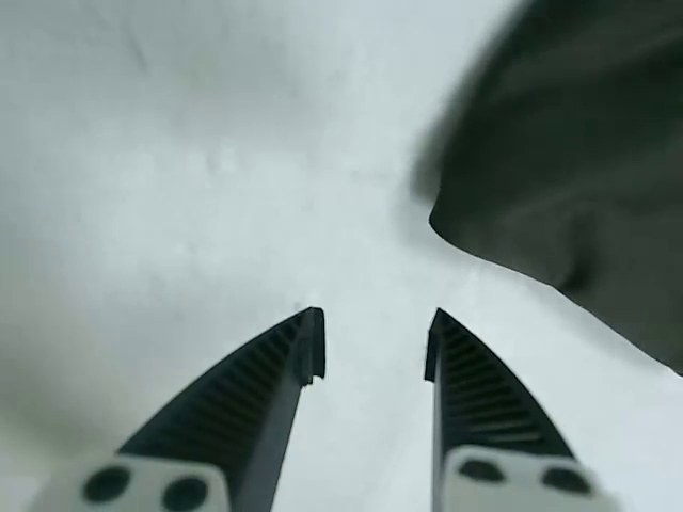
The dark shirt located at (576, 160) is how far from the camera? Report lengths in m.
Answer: Approximately 0.174 meters.
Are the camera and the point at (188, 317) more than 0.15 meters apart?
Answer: yes
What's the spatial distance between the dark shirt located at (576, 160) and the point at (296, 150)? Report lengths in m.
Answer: Somewhere around 0.102 meters.
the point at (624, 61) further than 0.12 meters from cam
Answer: yes
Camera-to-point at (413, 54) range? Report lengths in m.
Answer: Roughly 0.172 meters from the viewpoint.
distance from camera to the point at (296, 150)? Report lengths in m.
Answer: Its depth is about 0.184 meters.
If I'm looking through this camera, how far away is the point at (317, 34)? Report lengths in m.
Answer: I'd say 0.170 meters.
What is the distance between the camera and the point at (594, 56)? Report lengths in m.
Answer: About 0.169 meters from the camera.
